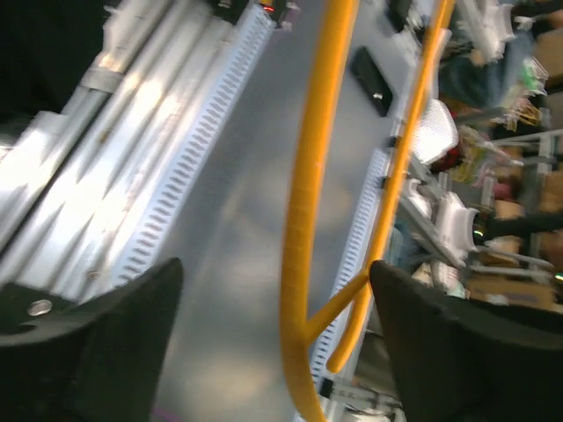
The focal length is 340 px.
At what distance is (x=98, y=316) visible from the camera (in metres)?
0.080

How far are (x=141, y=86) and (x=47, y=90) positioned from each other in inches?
4.59

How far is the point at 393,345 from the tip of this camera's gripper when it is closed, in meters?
0.057

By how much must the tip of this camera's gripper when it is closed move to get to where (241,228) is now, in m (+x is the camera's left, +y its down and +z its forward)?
(0.058, 0.001, 0.345)

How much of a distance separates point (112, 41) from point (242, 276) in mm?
334

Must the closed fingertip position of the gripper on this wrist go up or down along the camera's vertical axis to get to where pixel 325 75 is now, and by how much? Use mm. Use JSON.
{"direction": "up", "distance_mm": 61}

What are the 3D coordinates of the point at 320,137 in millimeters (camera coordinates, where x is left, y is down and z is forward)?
(-11, -23, 103)

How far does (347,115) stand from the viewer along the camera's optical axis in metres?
0.666

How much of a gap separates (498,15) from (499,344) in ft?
4.857

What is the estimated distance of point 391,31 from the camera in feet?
2.567

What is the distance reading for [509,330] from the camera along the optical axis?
0.221 ft

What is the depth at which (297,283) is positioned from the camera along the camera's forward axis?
10.8 centimetres

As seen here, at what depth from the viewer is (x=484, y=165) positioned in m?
2.634

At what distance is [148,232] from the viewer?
405 mm

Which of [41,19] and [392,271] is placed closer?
[392,271]

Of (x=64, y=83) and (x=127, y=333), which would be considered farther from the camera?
(x=64, y=83)

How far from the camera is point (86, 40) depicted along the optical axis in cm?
32.1

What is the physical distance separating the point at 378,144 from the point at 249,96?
348 mm

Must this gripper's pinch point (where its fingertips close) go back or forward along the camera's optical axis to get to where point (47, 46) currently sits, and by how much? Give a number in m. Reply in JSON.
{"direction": "forward", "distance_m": 0.141}

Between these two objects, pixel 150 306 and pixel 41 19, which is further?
pixel 41 19

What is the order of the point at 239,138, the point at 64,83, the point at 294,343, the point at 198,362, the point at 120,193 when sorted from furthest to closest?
1. the point at 239,138
2. the point at 198,362
3. the point at 120,193
4. the point at 64,83
5. the point at 294,343

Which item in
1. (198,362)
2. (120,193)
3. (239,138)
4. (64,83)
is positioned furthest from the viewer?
(239,138)

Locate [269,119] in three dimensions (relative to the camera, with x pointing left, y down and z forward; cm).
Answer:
(2.1, -14.8, 53.4)

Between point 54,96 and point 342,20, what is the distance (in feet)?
1.006

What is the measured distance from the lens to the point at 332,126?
63.5cm

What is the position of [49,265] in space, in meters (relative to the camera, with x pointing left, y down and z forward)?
(0.233, 0.052, 0.339)

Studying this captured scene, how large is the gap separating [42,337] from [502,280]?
151.74 inches
